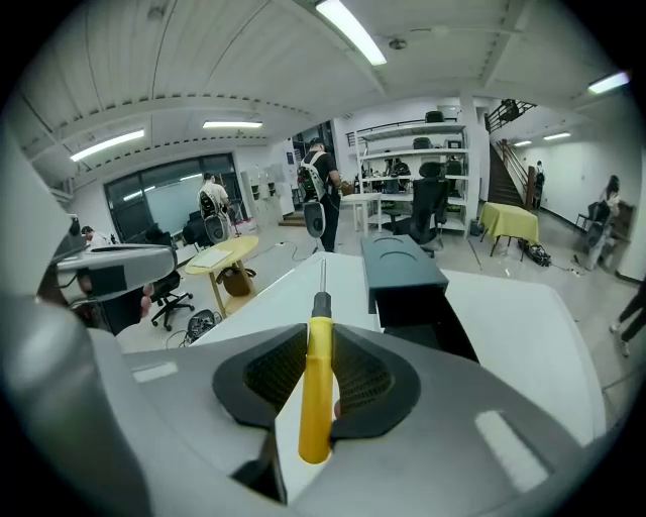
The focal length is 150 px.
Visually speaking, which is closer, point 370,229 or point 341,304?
point 341,304

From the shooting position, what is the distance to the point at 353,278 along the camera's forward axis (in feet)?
1.319

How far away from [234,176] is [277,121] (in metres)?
2.093

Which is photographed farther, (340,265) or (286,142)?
(286,142)

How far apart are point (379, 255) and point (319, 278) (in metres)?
0.175

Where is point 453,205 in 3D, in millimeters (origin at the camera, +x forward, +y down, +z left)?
(2442, -959, -2654)

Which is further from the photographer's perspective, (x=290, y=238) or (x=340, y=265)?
(x=290, y=238)

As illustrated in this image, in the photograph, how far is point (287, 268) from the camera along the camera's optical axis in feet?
7.319

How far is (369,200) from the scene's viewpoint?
2154 mm

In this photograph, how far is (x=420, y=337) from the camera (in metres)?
0.246

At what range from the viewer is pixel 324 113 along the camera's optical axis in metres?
2.926

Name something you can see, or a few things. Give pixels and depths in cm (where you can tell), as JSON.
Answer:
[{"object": "yellow-handled steel screwdriver", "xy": [315, 404]}, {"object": "black open drawer", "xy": [429, 313], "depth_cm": 25.7}]

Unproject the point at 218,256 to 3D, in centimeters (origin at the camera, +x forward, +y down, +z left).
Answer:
(93.5, 2.8, 71.4)

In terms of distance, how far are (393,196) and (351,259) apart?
112.40 inches

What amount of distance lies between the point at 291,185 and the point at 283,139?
156.7 cm

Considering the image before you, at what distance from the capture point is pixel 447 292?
289 millimetres

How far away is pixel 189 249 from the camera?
329.4 cm

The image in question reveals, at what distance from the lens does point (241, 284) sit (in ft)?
3.931
